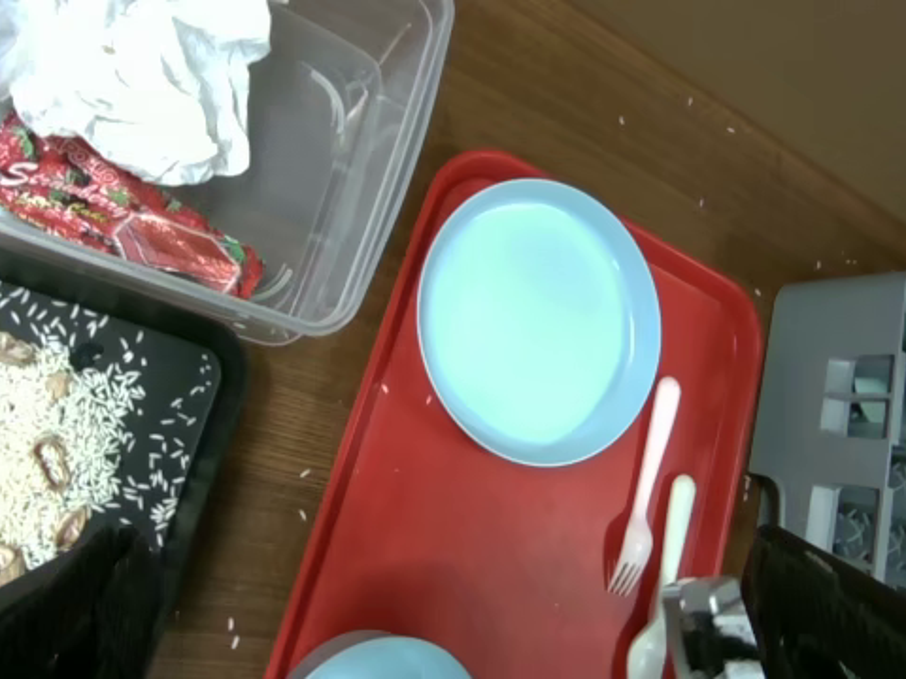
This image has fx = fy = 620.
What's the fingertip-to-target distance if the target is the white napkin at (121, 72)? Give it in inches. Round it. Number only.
11
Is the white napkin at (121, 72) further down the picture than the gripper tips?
no
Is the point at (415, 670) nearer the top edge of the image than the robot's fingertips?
no
